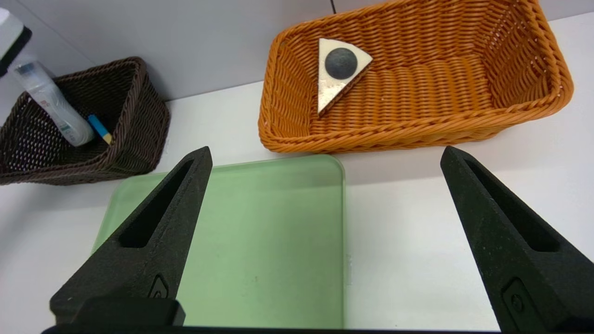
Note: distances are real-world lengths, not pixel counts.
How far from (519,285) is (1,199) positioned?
85.4cm

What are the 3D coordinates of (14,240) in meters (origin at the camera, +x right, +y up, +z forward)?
(-0.514, -0.129, 0.538)

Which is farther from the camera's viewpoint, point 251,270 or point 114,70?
point 114,70

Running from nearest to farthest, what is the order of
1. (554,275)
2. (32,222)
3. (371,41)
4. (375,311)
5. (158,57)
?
(554,275) → (375,311) → (371,41) → (158,57) → (32,222)

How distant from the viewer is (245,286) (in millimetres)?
354

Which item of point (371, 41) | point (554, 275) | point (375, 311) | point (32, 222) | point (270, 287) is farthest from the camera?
point (32, 222)

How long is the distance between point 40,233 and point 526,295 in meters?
0.69

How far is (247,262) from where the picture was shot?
1.209 ft

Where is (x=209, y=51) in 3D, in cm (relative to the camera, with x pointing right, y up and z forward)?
(-14.0, 18.3, 46.4)

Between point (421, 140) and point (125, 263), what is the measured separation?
1.101ft

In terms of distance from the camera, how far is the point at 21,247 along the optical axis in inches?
20.61

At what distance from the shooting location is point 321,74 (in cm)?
37.8

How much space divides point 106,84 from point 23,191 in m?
0.30

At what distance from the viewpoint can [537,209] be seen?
296 millimetres

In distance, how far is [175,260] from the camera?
0.08m

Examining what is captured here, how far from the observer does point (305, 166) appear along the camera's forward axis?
40.3cm

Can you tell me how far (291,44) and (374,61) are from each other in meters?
0.12

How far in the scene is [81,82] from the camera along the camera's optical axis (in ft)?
1.69

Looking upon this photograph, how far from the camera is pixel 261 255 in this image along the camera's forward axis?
366 mm

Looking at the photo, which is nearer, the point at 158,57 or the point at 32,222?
the point at 158,57

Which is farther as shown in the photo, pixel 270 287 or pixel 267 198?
pixel 267 198

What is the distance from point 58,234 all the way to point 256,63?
0.44 metres

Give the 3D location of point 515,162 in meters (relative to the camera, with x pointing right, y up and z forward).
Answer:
(0.234, 0.008, 0.323)
